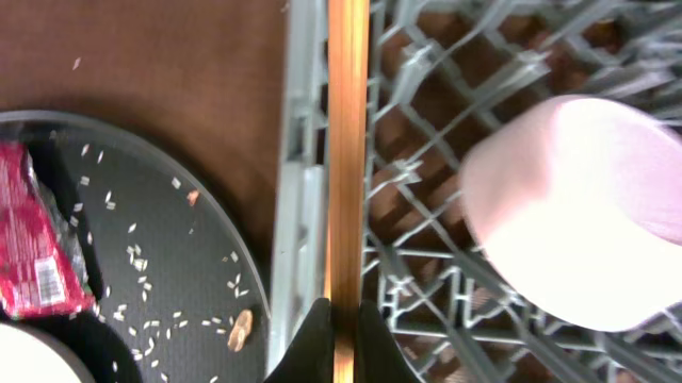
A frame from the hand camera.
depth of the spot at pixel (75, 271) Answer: 10.2 inches
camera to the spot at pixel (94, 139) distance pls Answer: 10.3 inches
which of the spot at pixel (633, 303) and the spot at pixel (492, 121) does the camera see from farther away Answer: the spot at pixel (492, 121)
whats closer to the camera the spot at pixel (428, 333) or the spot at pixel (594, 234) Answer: the spot at pixel (594, 234)
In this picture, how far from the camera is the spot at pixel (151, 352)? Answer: 10.4 inches
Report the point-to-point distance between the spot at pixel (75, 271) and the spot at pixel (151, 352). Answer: 3.3 inches
